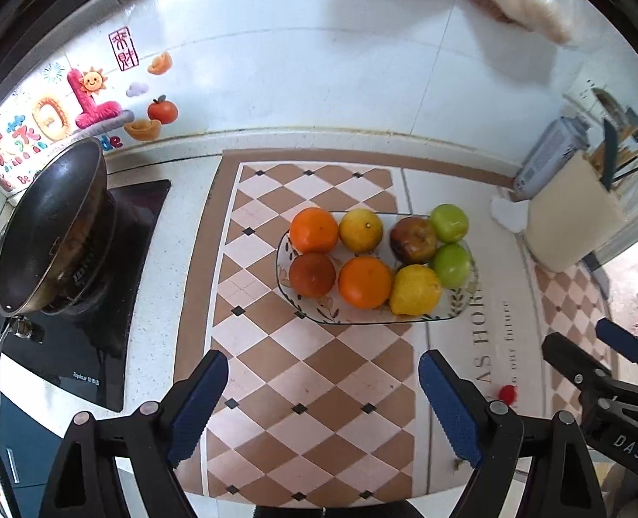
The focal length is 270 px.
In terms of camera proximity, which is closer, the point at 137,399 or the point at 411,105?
the point at 137,399

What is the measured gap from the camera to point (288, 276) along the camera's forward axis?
1.065 feet

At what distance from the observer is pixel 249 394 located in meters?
0.280

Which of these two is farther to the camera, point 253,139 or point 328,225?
point 253,139

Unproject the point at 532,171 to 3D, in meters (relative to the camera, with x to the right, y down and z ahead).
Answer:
(0.420, -0.184, 0.385)

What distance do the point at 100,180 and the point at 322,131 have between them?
35.6cm

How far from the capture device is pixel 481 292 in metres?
0.348

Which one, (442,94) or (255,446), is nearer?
(255,446)

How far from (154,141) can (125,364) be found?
0.403 meters

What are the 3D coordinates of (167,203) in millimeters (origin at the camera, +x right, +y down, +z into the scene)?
(-259, -99, 400)

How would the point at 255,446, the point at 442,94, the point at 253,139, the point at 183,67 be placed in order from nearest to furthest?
the point at 255,446 → the point at 183,67 → the point at 442,94 → the point at 253,139

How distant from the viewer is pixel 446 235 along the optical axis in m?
0.318

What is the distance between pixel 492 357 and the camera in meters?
0.303

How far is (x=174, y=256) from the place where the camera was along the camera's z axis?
357 mm

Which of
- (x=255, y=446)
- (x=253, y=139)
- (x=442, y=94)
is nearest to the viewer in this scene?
(x=255, y=446)

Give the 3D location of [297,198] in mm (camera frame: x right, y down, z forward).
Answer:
(-34, -93, 406)

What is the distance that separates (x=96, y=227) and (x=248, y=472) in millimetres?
374

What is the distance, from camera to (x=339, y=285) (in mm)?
306

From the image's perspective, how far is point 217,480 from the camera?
225 millimetres

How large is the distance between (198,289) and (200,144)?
274mm

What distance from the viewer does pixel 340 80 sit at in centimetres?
33.8

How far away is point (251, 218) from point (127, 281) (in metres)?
0.220

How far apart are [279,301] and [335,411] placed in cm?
15.3
